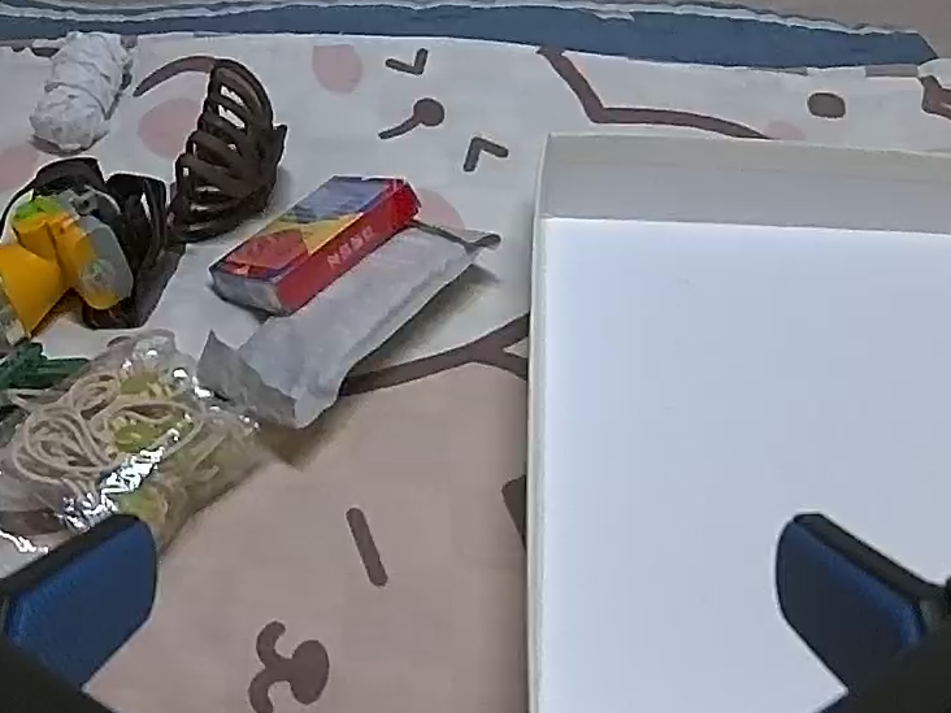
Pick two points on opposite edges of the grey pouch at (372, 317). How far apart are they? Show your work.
Physical size ≈ 12.7 cm
Edge pixels: (225, 398), (473, 263)
Size in pixels = sqrt((473 - 225)^2 + (398 - 263)^2) = 282 px
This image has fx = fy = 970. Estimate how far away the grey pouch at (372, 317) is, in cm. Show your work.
Distance = focal length * physical size / size in pixels = 970 * 12.7 / 282 = 43.7 cm
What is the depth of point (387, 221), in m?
0.460
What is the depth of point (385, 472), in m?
0.386
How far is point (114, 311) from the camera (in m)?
0.442
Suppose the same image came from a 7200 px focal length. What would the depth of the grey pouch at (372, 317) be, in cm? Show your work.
Distance = focal length * physical size / size in pixels = 7200 * 12.7 / 282 = 324.3 cm
